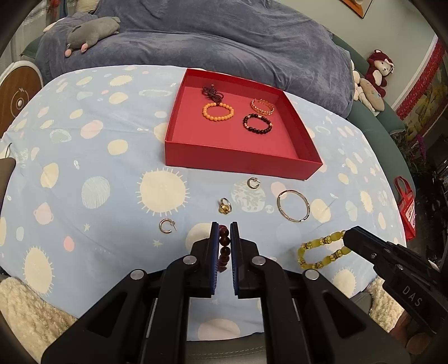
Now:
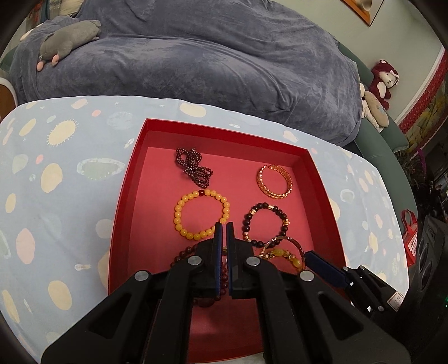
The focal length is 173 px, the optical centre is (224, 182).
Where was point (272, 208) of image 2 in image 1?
[260, 117]
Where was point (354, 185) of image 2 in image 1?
[331, 128]
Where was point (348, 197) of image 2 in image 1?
[324, 131]
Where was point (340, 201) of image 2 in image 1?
[315, 130]
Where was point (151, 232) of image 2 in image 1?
[189, 116]
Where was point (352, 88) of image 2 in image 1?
[344, 73]
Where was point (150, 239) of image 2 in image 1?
[189, 118]
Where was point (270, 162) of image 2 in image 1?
[259, 98]
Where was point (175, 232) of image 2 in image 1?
[203, 117]
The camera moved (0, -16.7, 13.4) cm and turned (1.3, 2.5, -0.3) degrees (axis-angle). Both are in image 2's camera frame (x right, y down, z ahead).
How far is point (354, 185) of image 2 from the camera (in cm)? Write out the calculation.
Same point in image 1: (331, 128)
Lens distortion: too large to triangulate
Depth ≈ 33.7 cm
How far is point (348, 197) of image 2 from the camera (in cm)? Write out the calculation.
Same point in image 1: (324, 131)
Lens distortion: too large to triangulate
Depth ≈ 30.0 cm
